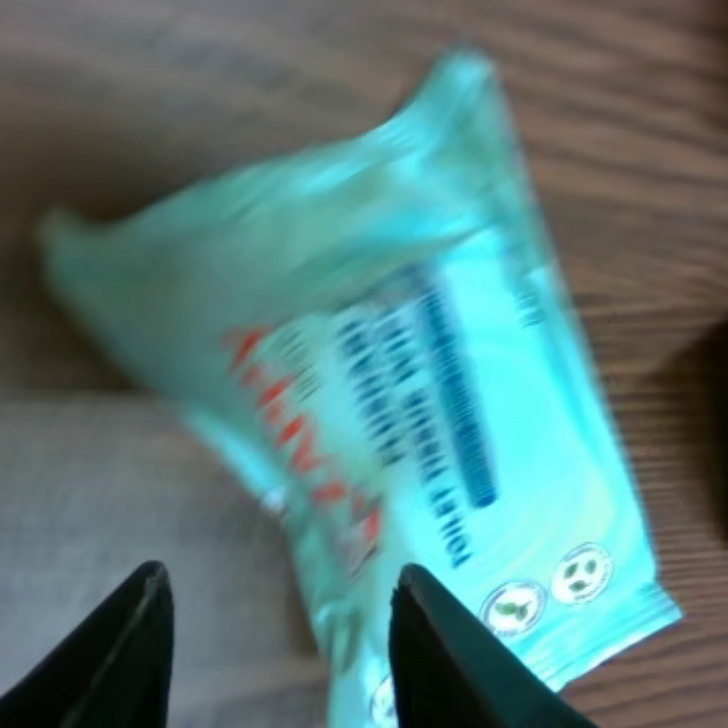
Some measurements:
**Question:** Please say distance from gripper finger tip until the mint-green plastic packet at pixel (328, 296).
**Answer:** Roughly 47 millimetres.

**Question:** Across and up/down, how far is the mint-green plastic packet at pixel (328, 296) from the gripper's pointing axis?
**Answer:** Right: 8 millimetres; up: 37 millimetres.

